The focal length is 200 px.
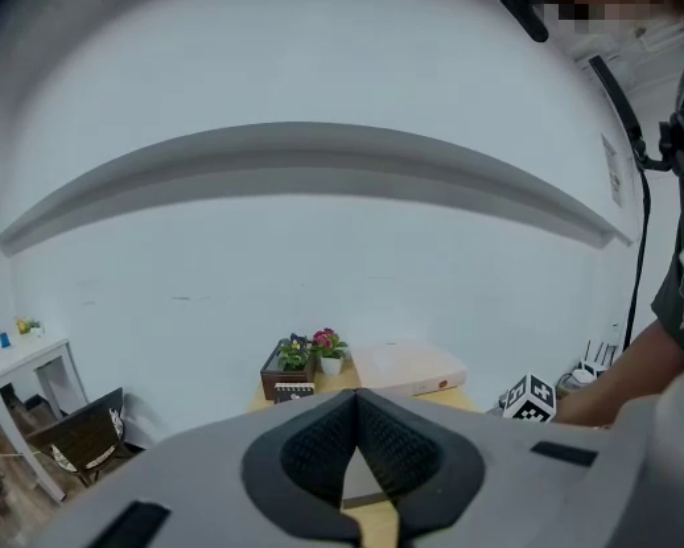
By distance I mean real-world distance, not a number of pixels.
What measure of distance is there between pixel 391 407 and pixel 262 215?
685 mm

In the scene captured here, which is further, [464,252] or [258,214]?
[464,252]

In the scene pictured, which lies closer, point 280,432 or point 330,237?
point 280,432

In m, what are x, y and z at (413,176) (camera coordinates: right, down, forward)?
(0.259, -0.365, 0.678)

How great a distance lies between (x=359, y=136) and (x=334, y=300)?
531 mm

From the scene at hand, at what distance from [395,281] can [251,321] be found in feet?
1.741

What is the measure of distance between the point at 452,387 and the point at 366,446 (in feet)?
1.834

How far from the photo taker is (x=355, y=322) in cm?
69.3

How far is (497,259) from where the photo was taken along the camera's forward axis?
28.88 inches

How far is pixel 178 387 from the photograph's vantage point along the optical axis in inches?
25.27

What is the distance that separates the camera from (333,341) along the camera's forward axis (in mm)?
588

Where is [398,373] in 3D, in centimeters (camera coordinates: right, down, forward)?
(15.7, 27.8, 50.5)

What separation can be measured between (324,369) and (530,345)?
111.7cm

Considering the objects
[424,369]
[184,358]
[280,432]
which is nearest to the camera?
[280,432]

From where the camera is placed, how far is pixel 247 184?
63.1cm

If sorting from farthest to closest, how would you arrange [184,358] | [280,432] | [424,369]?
[184,358] > [424,369] > [280,432]

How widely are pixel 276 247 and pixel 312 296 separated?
20.3 centimetres

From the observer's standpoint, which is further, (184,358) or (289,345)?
(184,358)

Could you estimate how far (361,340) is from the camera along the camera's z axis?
0.699 metres

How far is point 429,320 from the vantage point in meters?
0.719

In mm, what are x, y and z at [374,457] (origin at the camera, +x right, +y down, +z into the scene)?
(16, 95, 78)

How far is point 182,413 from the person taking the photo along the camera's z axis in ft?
2.127

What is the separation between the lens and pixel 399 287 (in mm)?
700
